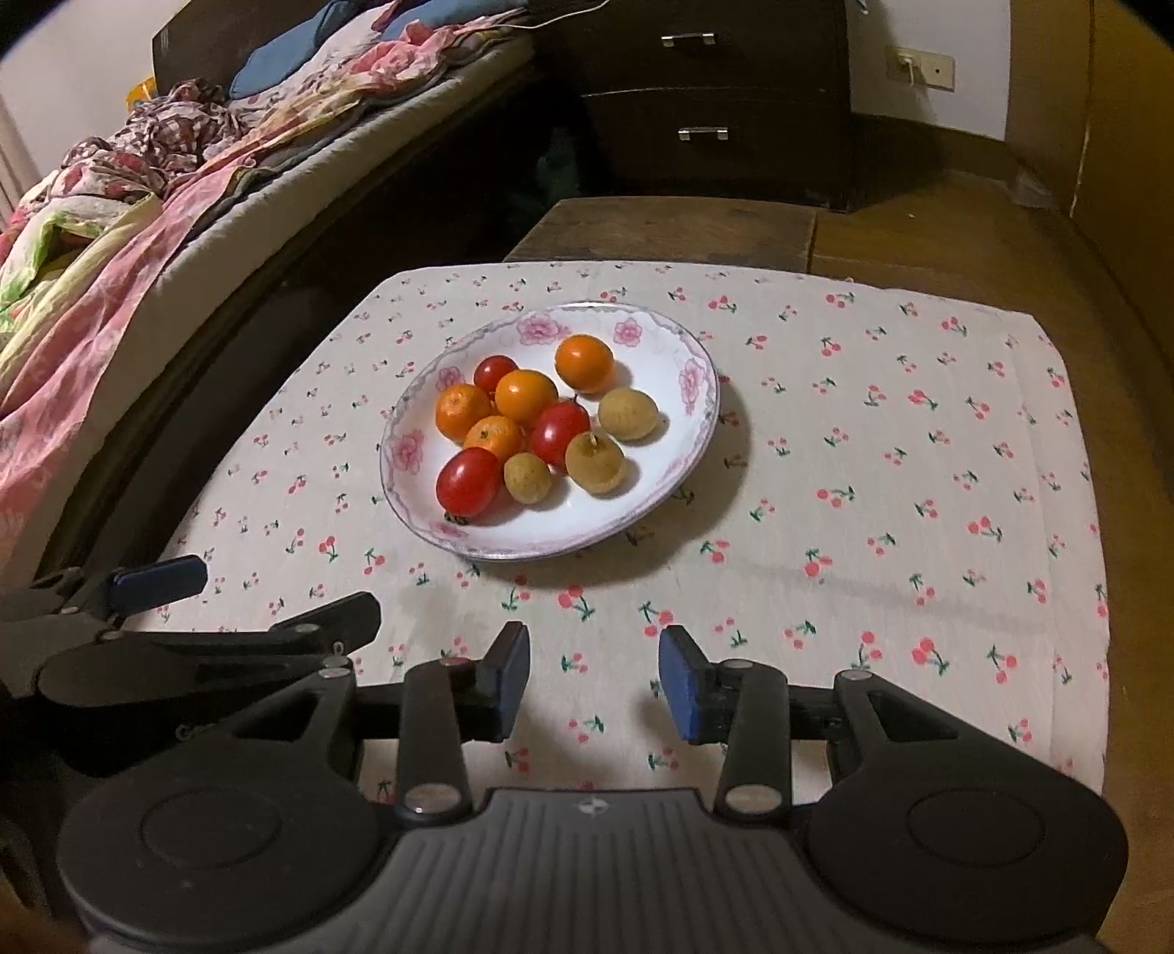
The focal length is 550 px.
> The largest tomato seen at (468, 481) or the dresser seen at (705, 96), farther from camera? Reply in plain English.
The dresser is more distant.
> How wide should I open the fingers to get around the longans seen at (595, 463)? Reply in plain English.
Around 1.3 in, I'd say.
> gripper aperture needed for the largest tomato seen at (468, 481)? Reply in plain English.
1.4 in wide.
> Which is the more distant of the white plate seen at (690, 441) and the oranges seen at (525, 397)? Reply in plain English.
I think the oranges.
